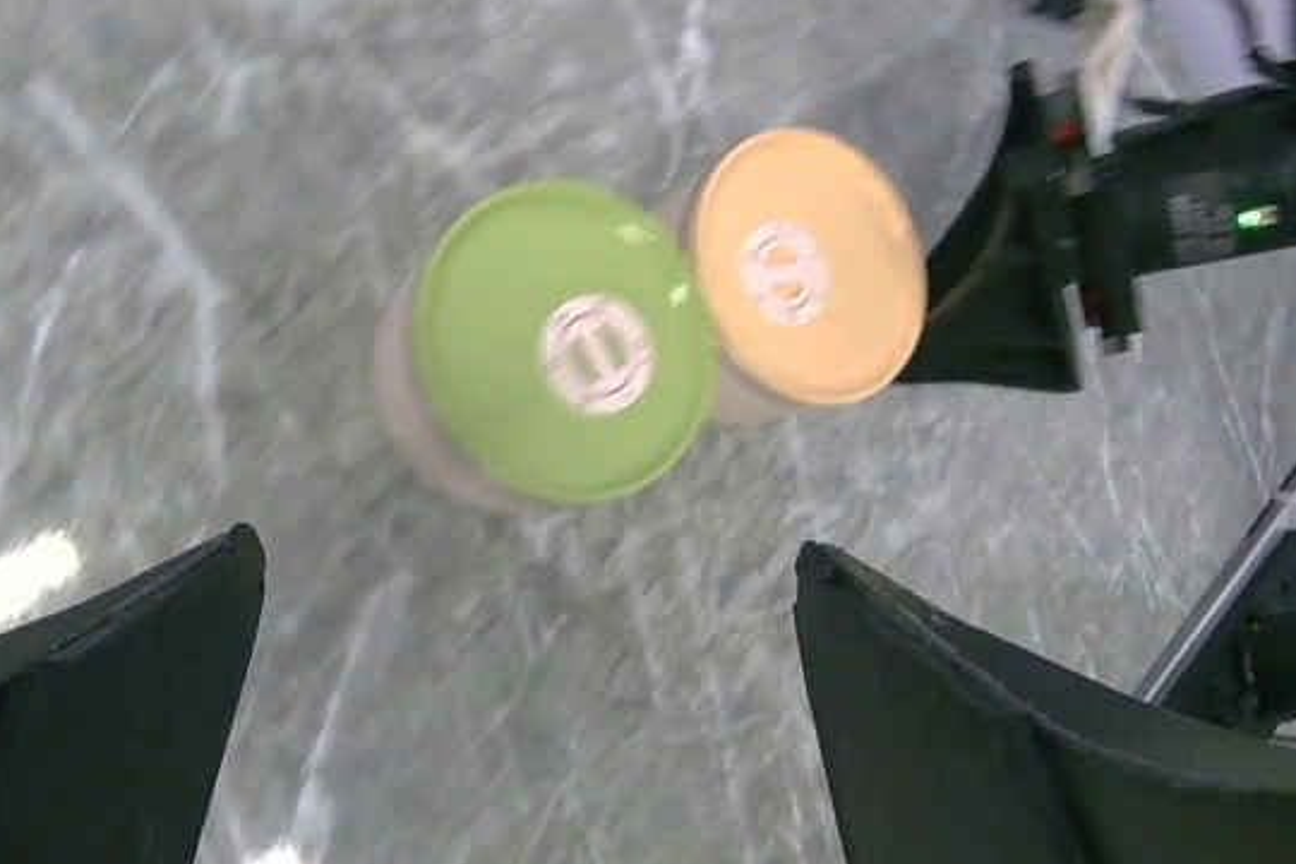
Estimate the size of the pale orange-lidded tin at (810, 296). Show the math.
Physical size ≈ 11.3 cm
Endpoints: (779, 129), (831, 403)
Size in pixels = sqrt((831 - 779)^2 + (403 - 129)^2) = 279 px
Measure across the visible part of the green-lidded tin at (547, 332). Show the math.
Physical size ≈ 11.3 cm
Endpoints: (547, 181), (547, 502)
Size in pixels = 502 - 181 = 321 px
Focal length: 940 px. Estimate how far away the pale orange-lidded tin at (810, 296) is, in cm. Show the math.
Depth = focal length * physical size / size in pixels = 940 * 11.3 / 279 = 38.1 cm
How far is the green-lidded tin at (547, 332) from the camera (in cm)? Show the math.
Depth = focal length * physical size / size in pixels = 940 * 11.3 / 321 = 33.1 cm
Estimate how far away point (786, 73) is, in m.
0.482
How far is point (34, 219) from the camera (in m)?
0.329
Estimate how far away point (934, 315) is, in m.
0.389
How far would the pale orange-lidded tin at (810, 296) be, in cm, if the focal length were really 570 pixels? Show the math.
Depth = focal length * physical size / size in pixels = 570 * 11.3 / 279 = 23.1 cm
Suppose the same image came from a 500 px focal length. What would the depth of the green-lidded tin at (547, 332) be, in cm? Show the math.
Depth = focal length * physical size / size in pixels = 500 * 11.3 / 321 = 17.6 cm
